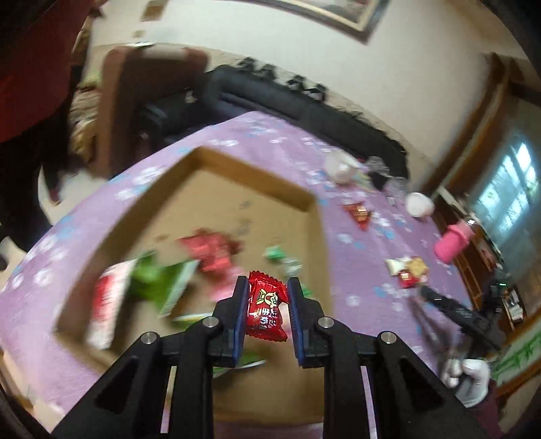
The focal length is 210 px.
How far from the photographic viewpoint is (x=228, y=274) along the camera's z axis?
0.597 ft

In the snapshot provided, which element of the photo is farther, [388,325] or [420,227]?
[420,227]

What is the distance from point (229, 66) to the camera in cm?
125.3

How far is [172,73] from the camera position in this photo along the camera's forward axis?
1.00 metres

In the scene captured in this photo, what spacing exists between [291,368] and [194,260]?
0.13 metres

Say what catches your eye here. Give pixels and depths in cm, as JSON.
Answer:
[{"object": "open cardboard box", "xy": [236, 209], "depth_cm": 27.1}, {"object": "red candy", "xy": [265, 309], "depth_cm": 11.2}]

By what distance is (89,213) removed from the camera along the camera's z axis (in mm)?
165

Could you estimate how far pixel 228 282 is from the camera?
0.18 metres

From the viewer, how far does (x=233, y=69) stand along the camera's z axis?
123.4cm

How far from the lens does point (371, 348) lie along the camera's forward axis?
2.40 inches

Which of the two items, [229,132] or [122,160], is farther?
[122,160]

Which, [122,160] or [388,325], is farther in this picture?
[122,160]

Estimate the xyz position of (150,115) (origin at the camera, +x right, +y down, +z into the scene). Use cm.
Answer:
(-68.0, -65.8, 93.7)

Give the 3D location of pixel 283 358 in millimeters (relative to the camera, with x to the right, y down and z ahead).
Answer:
(13, 115, 160)

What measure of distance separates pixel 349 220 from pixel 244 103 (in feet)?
4.33

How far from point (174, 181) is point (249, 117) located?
1.522ft

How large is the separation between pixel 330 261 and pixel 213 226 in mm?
166

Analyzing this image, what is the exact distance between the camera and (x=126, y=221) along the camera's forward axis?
6.24 inches
